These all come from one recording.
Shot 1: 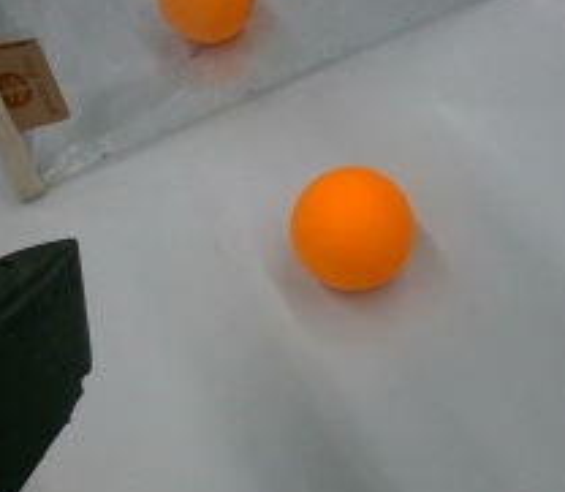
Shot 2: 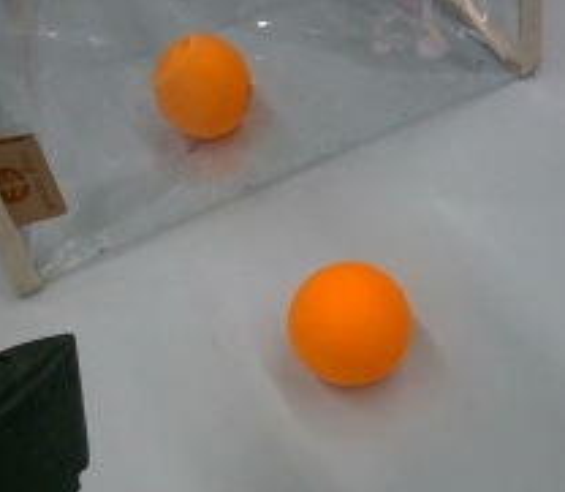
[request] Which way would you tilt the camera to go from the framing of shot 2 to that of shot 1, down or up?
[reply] down
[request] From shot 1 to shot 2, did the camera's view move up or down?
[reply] up
